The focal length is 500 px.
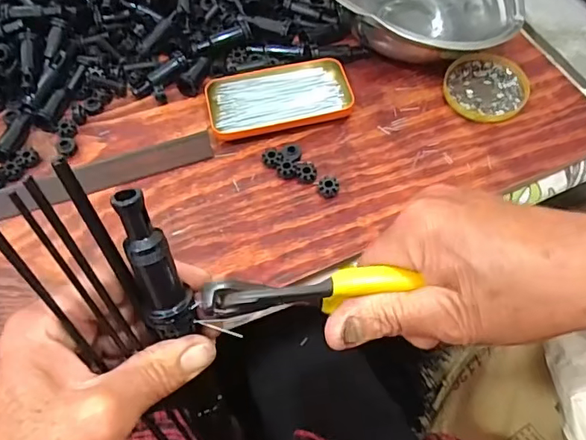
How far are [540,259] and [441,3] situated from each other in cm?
48.3

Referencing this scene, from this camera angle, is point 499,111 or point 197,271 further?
point 499,111

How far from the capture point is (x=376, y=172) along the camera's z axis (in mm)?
485

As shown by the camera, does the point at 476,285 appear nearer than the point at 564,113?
Yes

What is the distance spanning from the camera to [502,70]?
0.539m

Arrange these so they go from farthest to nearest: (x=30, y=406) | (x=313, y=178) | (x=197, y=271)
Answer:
(x=313, y=178) → (x=197, y=271) → (x=30, y=406)

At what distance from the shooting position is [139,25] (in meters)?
0.553

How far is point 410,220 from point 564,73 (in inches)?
17.35

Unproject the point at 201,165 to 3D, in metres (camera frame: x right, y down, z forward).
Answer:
(-0.089, -0.054, 0.494)

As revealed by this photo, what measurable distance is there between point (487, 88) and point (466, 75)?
0.026 m

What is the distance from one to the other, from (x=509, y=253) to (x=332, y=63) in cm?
37.4

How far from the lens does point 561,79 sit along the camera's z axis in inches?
21.43

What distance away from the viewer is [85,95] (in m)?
0.535

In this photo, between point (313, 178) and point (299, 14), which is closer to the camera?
point (313, 178)

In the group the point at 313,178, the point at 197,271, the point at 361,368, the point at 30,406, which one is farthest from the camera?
the point at 361,368

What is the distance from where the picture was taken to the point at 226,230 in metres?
0.459

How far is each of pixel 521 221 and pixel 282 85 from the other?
1.195ft

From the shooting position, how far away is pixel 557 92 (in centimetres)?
53.3

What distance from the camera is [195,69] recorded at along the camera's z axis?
21.25 inches

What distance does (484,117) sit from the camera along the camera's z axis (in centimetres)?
51.3

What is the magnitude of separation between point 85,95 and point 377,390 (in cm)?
45.8

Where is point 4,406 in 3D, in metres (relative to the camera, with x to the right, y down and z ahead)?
(-0.119, 0.077, 0.208)

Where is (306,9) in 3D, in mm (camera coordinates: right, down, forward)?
(15, -242, 580)
